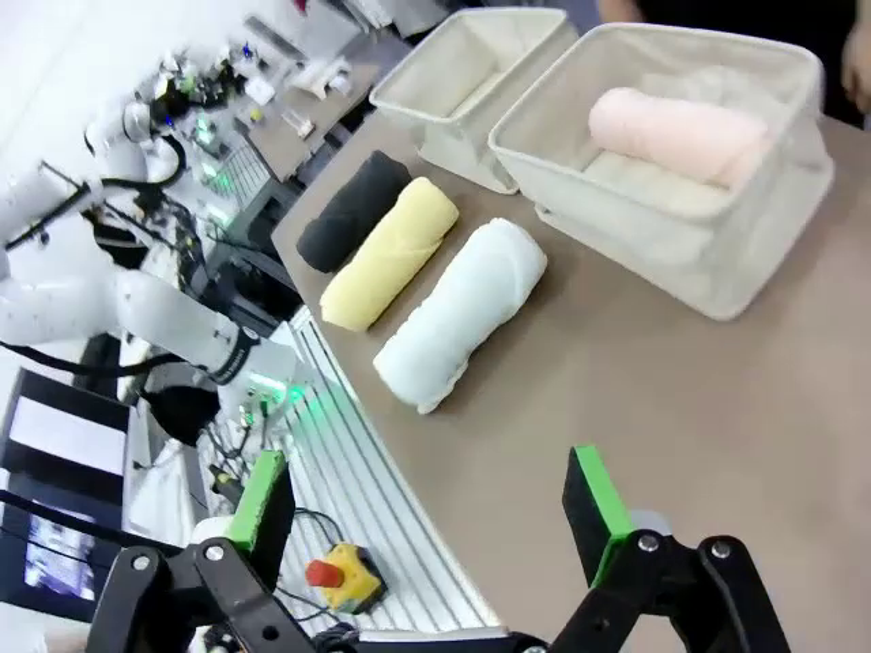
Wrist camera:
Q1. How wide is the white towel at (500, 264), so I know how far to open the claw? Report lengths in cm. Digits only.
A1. 7.2

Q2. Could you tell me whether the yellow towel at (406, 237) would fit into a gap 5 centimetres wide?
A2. no

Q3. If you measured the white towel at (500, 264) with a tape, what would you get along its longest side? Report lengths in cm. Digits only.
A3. 20.6

